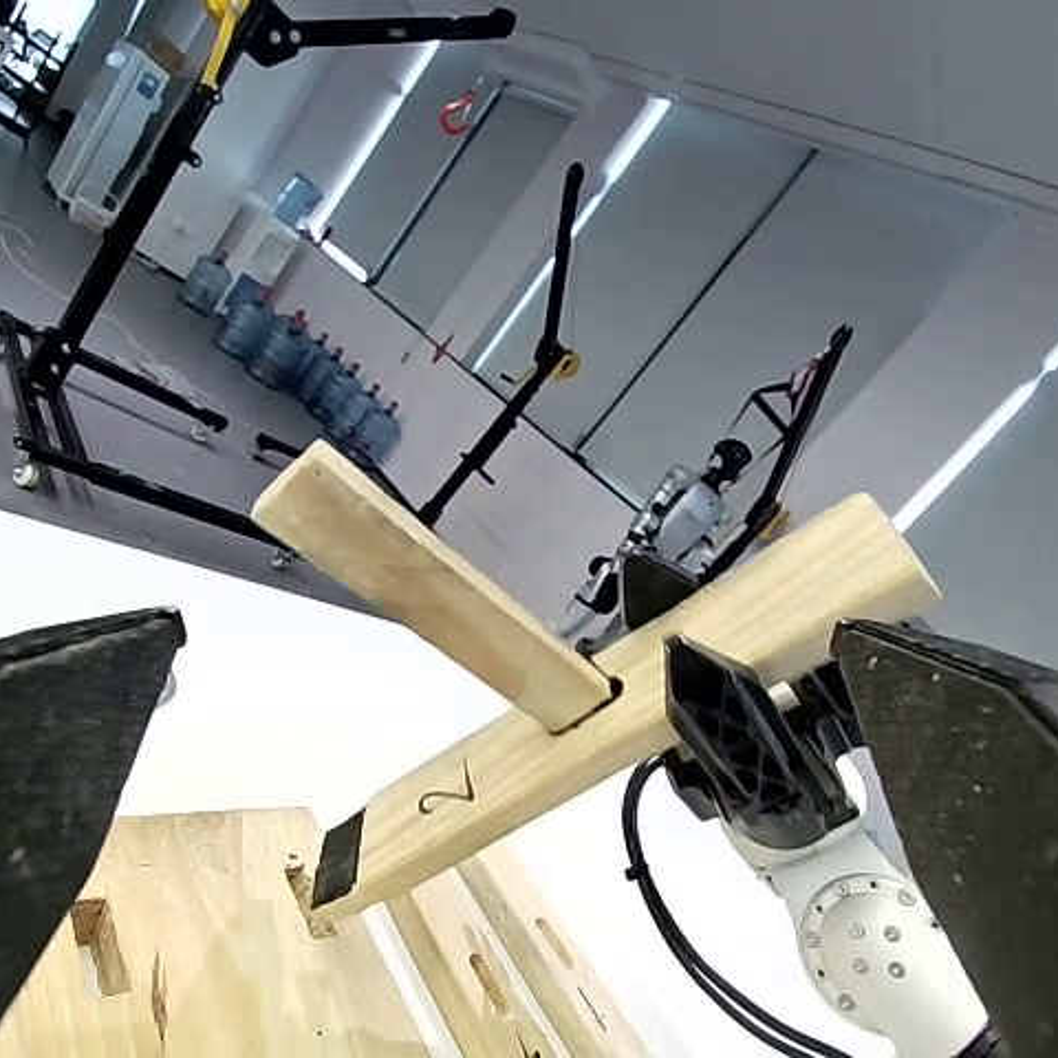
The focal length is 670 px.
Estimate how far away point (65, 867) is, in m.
0.069
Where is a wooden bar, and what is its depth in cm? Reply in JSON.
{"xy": [320, 505], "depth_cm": 17.2}
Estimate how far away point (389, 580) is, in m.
0.187
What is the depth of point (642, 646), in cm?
23.0
